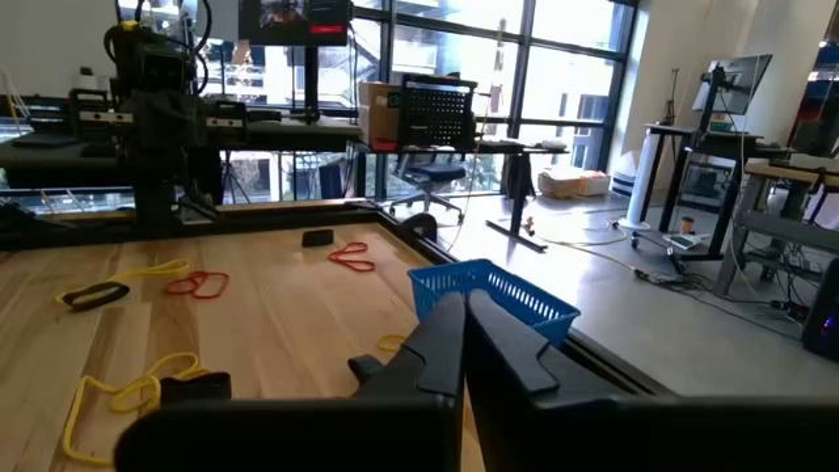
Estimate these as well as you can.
Query: Fingertips to the blue basket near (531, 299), what's the distance?
Result: About 36.2 centimeters.
